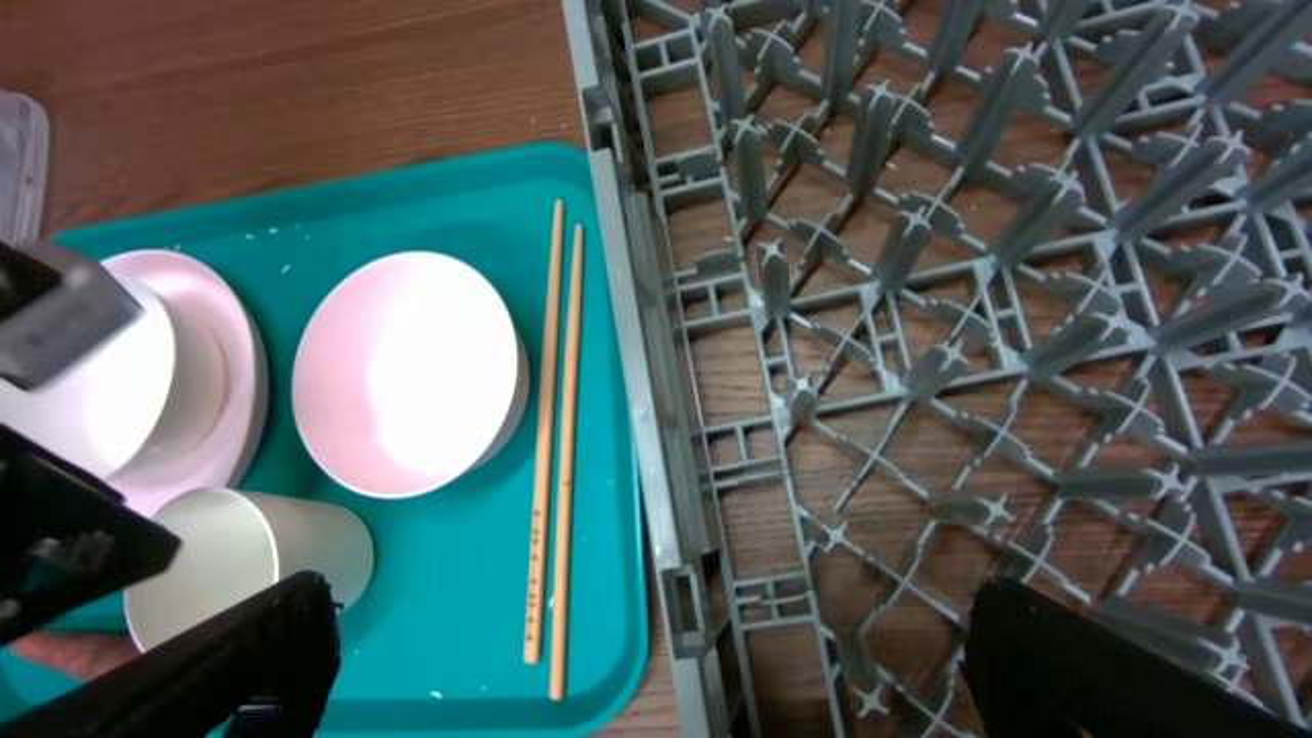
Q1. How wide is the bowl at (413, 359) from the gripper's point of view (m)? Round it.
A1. 0.12m wide.

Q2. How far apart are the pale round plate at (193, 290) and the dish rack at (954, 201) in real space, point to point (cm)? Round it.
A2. The distance is about 42cm.

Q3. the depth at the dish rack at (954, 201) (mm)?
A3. 329mm, roughly.

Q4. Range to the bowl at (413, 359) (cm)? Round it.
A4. Around 36cm.

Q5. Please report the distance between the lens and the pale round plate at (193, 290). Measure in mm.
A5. Roughly 385mm.

